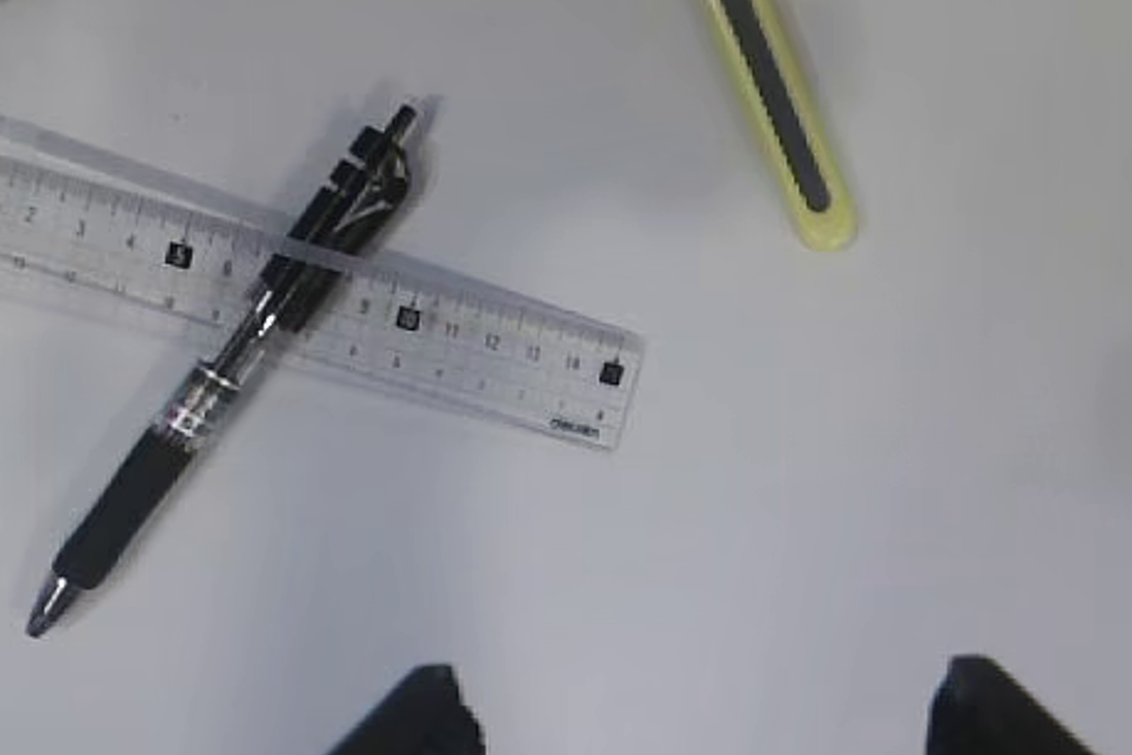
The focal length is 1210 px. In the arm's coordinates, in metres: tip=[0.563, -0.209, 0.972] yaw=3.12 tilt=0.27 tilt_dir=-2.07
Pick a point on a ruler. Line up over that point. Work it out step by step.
Ruler: at (72, 240)
Going straight down, the gripper lands at: (585, 413)
Offset right in the picture: about -0.110 m
Offset up in the picture: about 0.042 m
Picture right, in the arm's axes = (cos(yaw), sin(yaw)) = (cos(3.12), sin(3.12)) = (-1.000, 0.022)
Picture up, in the arm's axes = (-sin(yaw), cos(yaw)) = (-0.022, -1.000)
Move = offset right * picture right + offset up * picture up = -0.110 * (-1.000, 0.022) + 0.042 * (-0.022, -1.000) = (0.109, -0.044) m
New position = tip + move = (0.563, -0.209) + (0.109, -0.044) = (0.672, -0.253) m
Distance to move = sqrt(0.109^2 + (-0.044)^2) = 0.118 m
Lined up to begin with (within 0.02 m)? 0.118 >= 0.02, so no
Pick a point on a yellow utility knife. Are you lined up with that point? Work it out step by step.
Yellow utility knife: at (753, 38)
Going straight down, the gripper lands at: (585, 413)
Offset right in the picture: about 0.041 m
Offset up in the picture: about 0.089 m
Picture right, in the arm's axes = (cos(yaw), sin(yaw)) = (cos(3.12), sin(3.12)) = (-1.000, 0.022)
Picture up, in the arm's axes = (-sin(yaw), cos(yaw)) = (-0.022, -1.000)
Move = offset right * picture right + offset up * picture up = 0.041 * (-1.000, 0.022) + 0.089 * (-0.022, -1.000) = (-0.043, -0.088) m
New position = tip + move = (0.563, -0.209) + (-0.043, -0.088) = (0.520, -0.297) m
Distance to move = sqrt((-0.043)^2 + (-0.088)^2) = 0.098 m
Lined up (within 0.02 m)? 0.098 >= 0.02, so no
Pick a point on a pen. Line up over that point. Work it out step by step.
Pen: at (363, 193)
Going straight down, the gripper lands at: (585, 413)
Offset right in the picture: about -0.050 m
Offset up in the picture: about 0.052 m
Picture right, in the arm's axes = (cos(yaw), sin(yaw)) = (cos(3.12), sin(3.12)) = (-1.000, 0.022)
Picture up, in the arm's axes = (-sin(yaw), cos(yaw)) = (-0.022, -1.000)
Move = offset right * picture right + offset up * picture up = -0.050 * (-1.000, 0.022) + 0.052 * (-0.022, -1.000) = (0.049, -0.053) m
New position = tip + move = (0.563, -0.209) + (0.049, -0.053) = (0.612, -0.262) m
Distance to move = sqrt(0.049^2 + (-0.053)^2) = 0.072 m
Lined up to begin with (within 0.02 m)? 0.072 >= 0.02, so no
